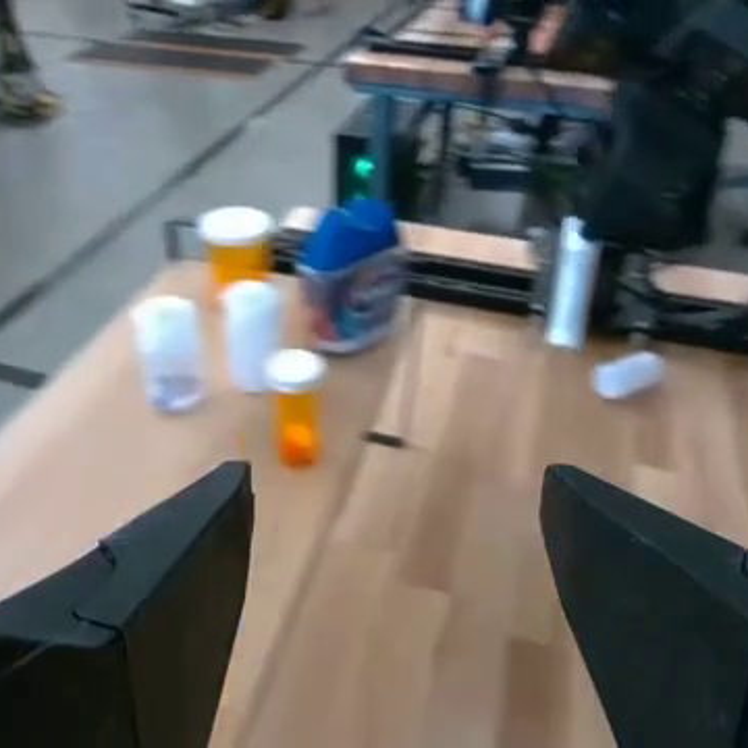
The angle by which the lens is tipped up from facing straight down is 52 deg.
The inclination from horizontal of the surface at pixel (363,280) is 85 deg.
